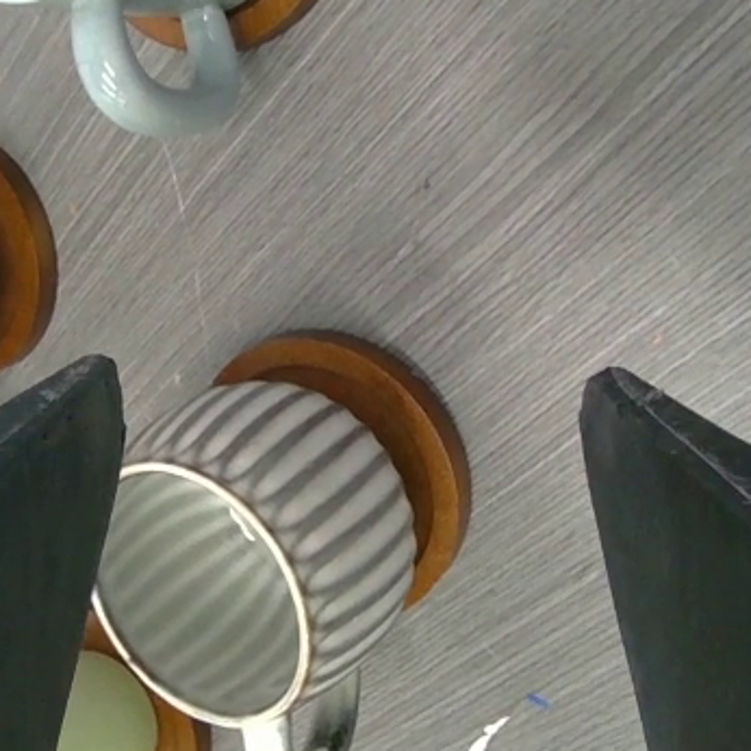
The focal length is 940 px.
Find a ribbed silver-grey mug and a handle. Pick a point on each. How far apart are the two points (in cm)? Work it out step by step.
Ribbed silver-grey mug: at (294, 500), depth ~ 26.8 cm
Handle: at (159, 109), depth ~ 26.3 cm
Difference across the image ~ 11.7 cm
Depth difference = 26.8 - 26.3 = 0.5 cm
Distance = sqrt(difference across the image**2 + depth difference**2) = sqrt(11.7**2 + 0.5**2) = 11.7 cm
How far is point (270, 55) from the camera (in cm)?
32.9
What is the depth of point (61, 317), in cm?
39.8
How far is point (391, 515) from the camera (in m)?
0.29
